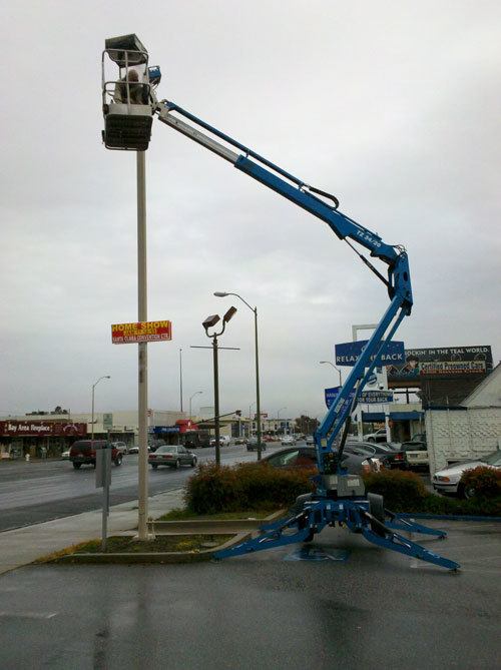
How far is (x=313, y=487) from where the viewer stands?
14438 mm

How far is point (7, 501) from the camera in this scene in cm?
2083

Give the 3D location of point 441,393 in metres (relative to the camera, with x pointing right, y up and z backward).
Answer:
(19.90, -6.06, -64.56)

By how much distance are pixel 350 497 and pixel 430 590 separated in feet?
7.70

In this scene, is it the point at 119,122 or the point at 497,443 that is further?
the point at 497,443

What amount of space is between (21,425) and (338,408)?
2439 inches

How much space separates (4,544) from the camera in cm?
1191

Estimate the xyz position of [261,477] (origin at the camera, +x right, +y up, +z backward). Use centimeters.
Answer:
(25, -335, -1456)

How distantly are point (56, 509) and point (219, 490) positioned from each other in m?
6.64

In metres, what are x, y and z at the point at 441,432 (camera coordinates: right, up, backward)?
(7.04, -3.59, -22.84)

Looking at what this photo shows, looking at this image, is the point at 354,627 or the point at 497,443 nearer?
the point at 354,627

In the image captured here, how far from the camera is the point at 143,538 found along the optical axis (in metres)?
10.6

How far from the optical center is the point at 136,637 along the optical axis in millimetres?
5887

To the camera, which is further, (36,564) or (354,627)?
(36,564)

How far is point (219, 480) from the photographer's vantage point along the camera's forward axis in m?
14.2

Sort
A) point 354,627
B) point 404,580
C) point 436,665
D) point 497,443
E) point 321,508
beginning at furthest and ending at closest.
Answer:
point 497,443 > point 321,508 > point 404,580 > point 354,627 > point 436,665

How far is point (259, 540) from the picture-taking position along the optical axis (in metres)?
8.94

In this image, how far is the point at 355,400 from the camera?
10.2 metres

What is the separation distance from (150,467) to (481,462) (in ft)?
99.1

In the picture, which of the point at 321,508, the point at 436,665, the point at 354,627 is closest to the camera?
the point at 436,665

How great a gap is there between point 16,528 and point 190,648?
1019 cm

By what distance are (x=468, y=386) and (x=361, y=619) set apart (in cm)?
6323

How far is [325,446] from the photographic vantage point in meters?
10.2
